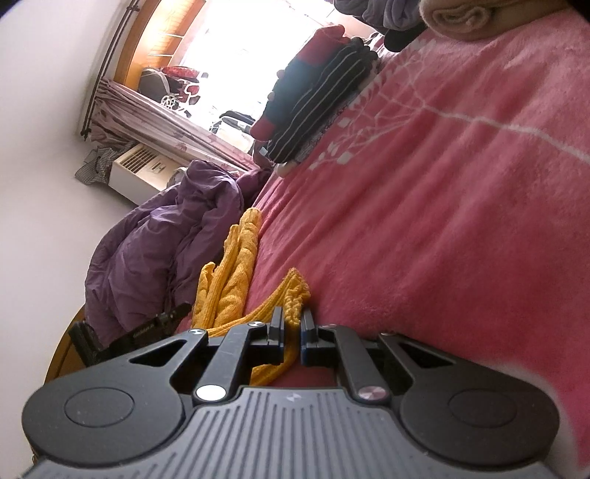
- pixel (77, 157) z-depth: 2044 mm
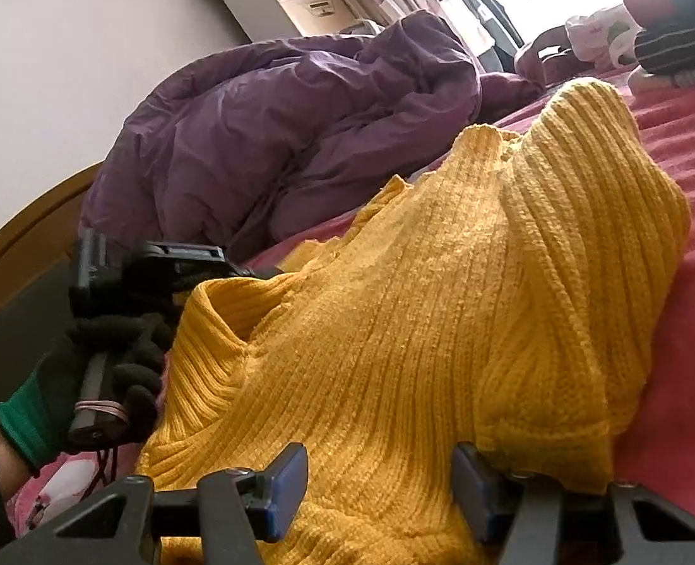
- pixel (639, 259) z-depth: 106 mm
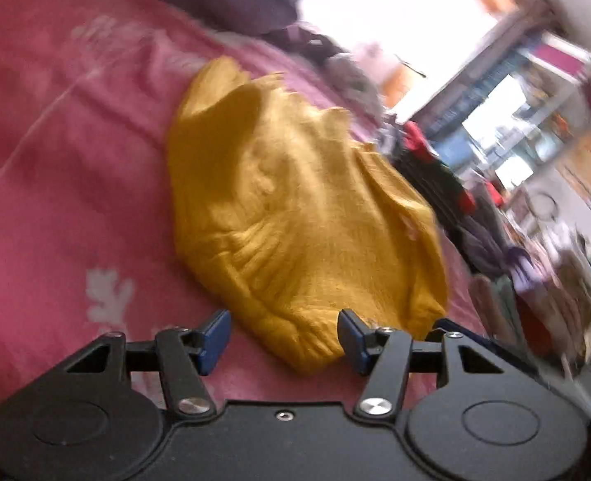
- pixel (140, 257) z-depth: 150 mm
